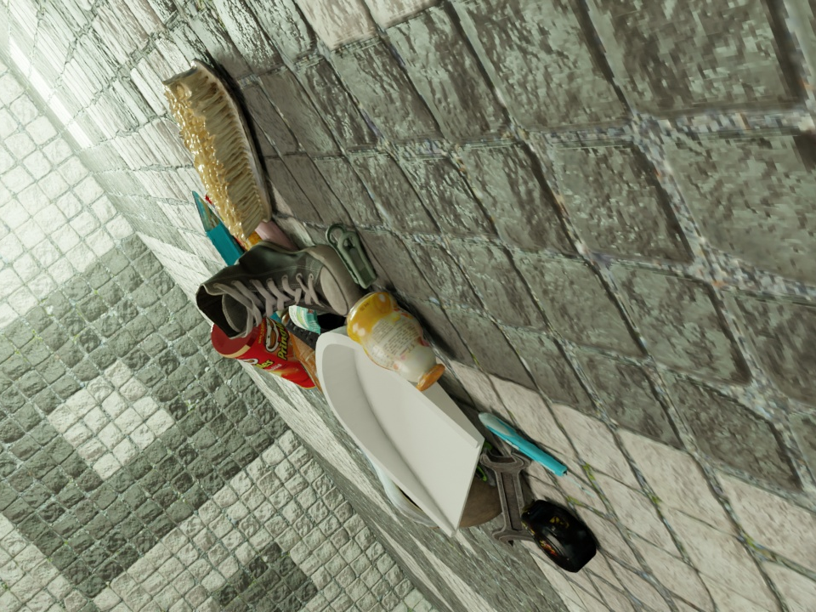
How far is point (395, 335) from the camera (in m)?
0.762
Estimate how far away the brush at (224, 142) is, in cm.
87.7
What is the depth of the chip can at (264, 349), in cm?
122.4
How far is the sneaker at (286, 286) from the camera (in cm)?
92.3
